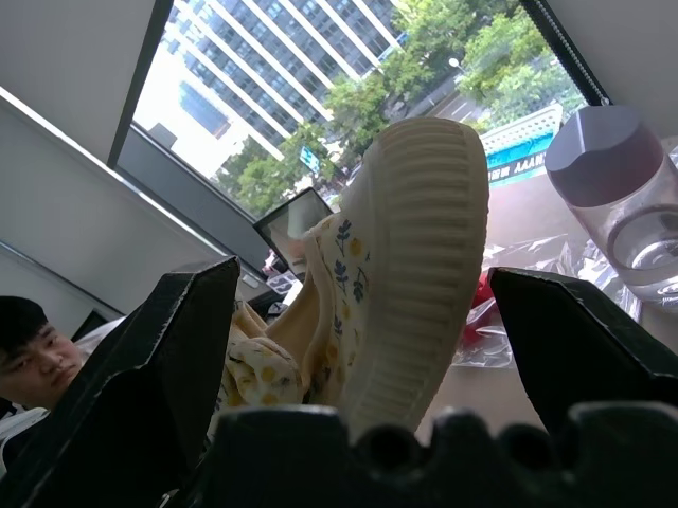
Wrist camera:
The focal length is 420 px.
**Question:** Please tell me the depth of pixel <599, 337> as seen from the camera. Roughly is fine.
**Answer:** It's about 6 centimeters away.

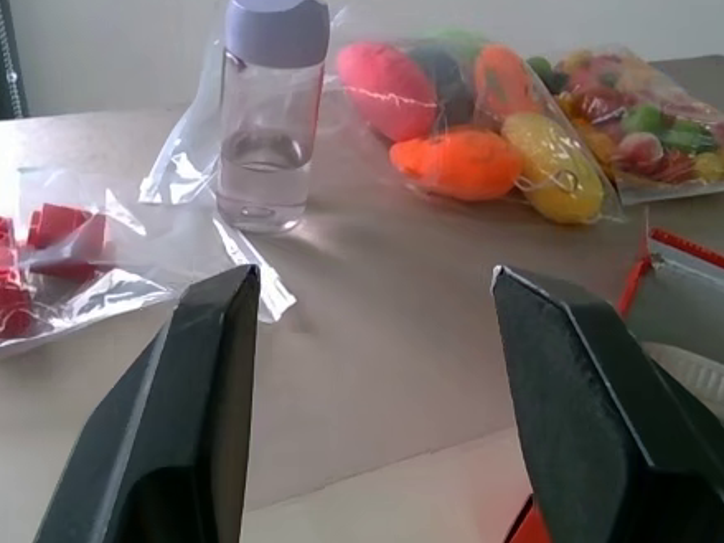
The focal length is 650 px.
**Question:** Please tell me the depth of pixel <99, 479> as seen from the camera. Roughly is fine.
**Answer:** It's about 6 centimeters away.

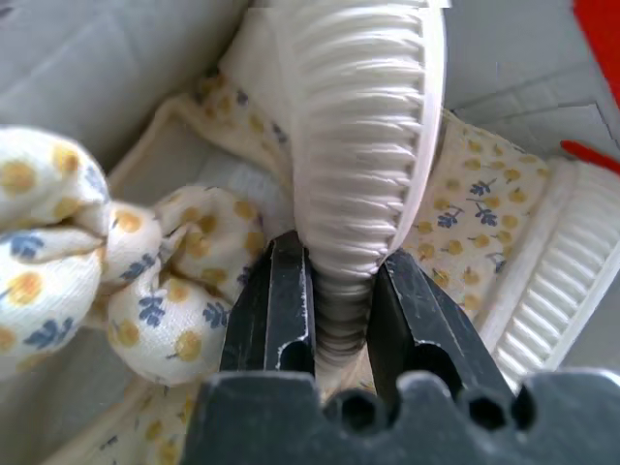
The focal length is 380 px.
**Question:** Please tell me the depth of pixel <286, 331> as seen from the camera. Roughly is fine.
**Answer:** It's about 6 centimeters away.

